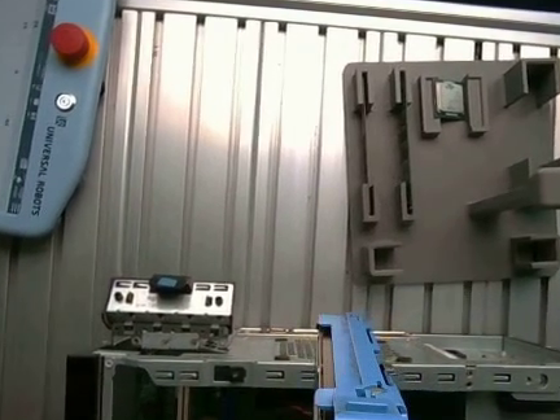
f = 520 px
Planning a pinch grasp on the red button: how wide is it, in centimetres?
3.1 cm

